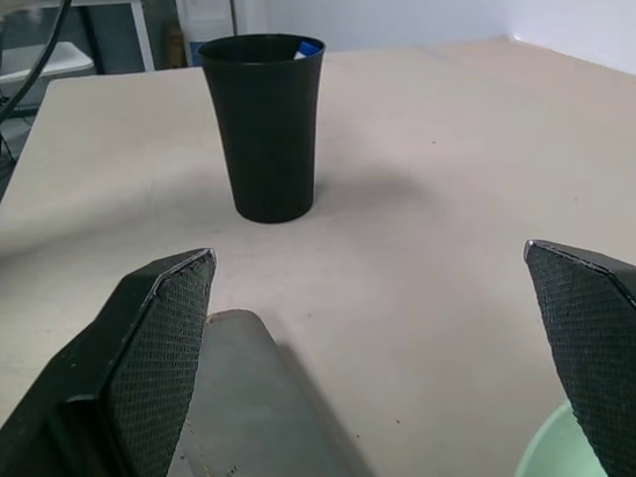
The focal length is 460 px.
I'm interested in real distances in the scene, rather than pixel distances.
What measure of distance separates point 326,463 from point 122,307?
119 millimetres

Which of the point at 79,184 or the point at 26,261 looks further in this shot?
the point at 79,184

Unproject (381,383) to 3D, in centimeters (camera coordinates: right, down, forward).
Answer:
(3.0, 6.8, 21.4)

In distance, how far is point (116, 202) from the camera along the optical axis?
36.3 cm

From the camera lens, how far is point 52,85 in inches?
25.70

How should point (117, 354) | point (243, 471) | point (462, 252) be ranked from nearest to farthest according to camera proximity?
point (117, 354) → point (243, 471) → point (462, 252)

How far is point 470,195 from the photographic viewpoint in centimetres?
35.7

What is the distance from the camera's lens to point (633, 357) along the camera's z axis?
66 mm

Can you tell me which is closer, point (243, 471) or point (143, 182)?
point (243, 471)

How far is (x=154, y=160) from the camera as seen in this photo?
16.76 inches

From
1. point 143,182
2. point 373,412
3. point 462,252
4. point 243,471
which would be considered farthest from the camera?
point 143,182

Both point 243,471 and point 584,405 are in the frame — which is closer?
point 584,405

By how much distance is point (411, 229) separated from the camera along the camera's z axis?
0.320 meters

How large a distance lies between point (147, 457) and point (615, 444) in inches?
2.82

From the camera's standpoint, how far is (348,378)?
0.217 metres

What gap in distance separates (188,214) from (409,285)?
174 mm

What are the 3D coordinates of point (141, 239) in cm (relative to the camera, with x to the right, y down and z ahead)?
(-12.2, 0.0, 31.8)

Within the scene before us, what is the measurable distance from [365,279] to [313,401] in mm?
91

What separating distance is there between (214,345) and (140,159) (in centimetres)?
28.3

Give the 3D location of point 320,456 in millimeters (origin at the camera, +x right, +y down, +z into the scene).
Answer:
(1, 78, 162)

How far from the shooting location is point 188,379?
0.280ft

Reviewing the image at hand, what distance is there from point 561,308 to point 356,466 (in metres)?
0.127

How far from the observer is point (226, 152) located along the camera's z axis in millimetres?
316
